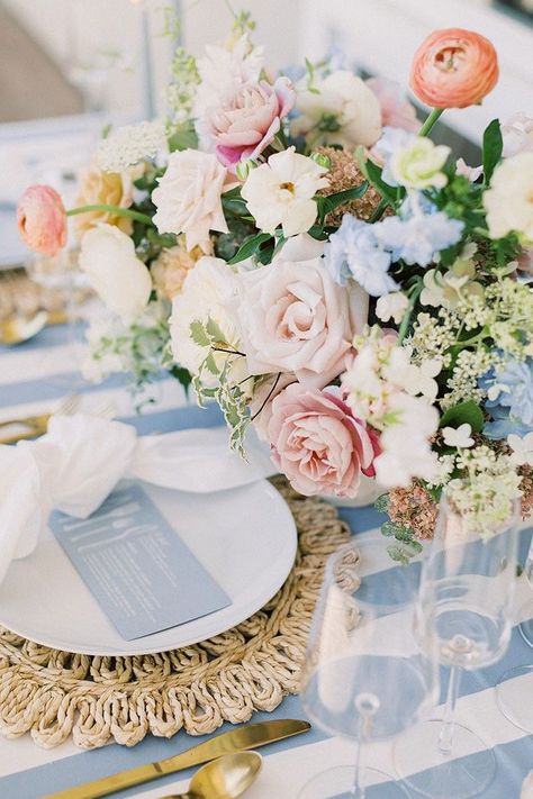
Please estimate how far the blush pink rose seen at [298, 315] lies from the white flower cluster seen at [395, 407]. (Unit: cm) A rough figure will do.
about 17 centimetres
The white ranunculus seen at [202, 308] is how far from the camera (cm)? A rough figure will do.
about 120 centimetres
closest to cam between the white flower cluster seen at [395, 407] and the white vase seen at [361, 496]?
the white flower cluster
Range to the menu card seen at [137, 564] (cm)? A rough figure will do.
about 124 centimetres
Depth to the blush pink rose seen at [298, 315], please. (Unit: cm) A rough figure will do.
about 110 centimetres
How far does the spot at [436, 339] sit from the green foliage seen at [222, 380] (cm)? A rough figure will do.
about 19 centimetres
